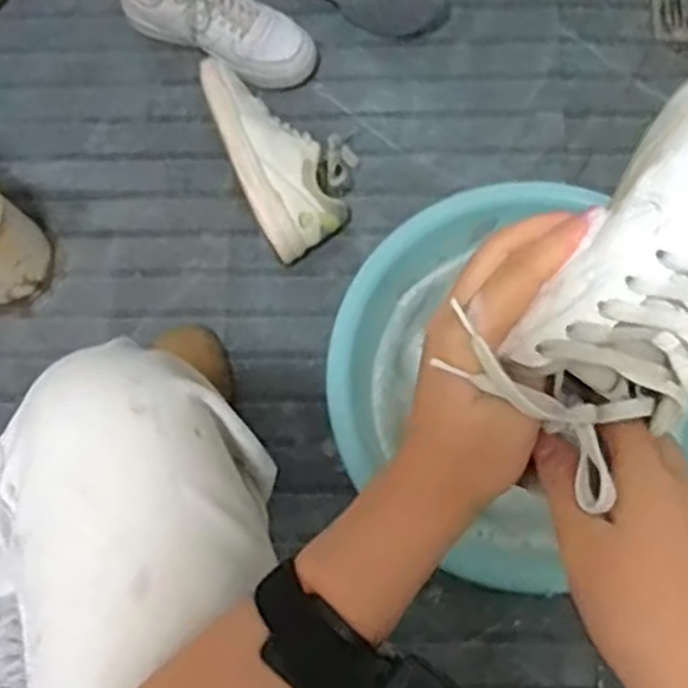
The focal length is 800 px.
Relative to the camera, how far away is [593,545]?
32.5cm

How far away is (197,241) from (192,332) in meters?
0.110

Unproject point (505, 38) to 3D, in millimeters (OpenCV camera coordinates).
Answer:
(187, -351, 914)

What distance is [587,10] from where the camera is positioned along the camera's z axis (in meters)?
0.909

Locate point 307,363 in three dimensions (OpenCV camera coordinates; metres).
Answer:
(-0.037, 0.020, 0.842)

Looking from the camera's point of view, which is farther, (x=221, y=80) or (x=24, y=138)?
(x=24, y=138)

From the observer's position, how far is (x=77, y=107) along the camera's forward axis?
929 mm

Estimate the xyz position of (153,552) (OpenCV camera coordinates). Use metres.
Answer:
(-0.087, 0.096, 0.376)

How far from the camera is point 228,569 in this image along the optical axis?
1.281ft

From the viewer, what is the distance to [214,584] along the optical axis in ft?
1.271

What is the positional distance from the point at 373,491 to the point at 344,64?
26.15 inches

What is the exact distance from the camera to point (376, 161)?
0.883 m

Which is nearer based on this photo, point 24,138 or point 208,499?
point 208,499

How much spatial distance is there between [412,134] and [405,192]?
0.234ft

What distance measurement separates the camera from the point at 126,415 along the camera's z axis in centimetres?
38.6

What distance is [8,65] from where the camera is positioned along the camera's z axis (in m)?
0.948

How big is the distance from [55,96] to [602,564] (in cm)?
84.0

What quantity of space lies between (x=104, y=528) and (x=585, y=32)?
79.3 cm

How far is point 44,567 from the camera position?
380 millimetres

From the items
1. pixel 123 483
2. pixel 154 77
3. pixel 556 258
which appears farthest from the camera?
pixel 154 77

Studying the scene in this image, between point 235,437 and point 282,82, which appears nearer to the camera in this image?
point 235,437

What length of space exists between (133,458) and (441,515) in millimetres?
144

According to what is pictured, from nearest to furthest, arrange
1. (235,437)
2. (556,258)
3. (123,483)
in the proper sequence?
(556,258) → (123,483) → (235,437)
